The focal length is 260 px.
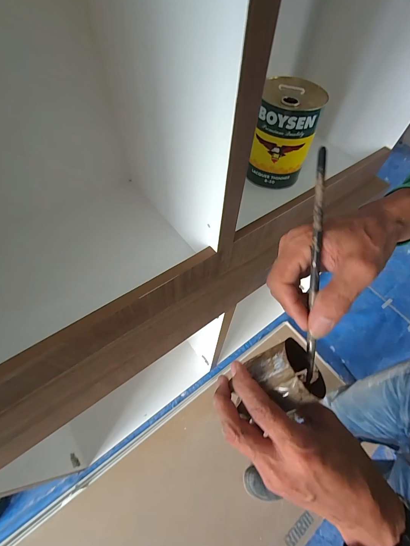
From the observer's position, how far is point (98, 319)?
413mm

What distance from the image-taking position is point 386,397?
515 mm

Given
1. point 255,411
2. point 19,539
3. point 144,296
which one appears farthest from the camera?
point 19,539

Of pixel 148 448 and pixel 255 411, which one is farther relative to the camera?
pixel 148 448

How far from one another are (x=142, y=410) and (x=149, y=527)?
0.381m

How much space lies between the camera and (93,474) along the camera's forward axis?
97.2cm

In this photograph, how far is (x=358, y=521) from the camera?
19.4 cm

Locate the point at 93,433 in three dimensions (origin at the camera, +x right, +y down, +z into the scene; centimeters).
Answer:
(-43.6, 63.3, 101.2)

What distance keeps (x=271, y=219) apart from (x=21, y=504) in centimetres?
130.9

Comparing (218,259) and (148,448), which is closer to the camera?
(218,259)

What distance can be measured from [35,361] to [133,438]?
873 millimetres

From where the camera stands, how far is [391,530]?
0.617 feet

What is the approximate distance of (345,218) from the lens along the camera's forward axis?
0.219 m

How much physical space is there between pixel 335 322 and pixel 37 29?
60.5 cm

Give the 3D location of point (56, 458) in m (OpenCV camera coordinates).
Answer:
(-0.524, 0.662, 0.918)

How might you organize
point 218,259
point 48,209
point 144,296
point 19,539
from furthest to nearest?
point 19,539 > point 48,209 > point 218,259 > point 144,296

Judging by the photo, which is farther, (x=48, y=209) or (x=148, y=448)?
(x=148, y=448)

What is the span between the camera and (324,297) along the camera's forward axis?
205 mm

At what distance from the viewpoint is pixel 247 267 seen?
59.0 cm

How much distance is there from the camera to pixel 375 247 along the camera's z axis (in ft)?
0.657

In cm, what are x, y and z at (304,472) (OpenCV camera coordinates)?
(7.6, 15.2, 19.1)

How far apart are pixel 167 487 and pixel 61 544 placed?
0.368m

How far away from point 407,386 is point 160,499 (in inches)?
39.06
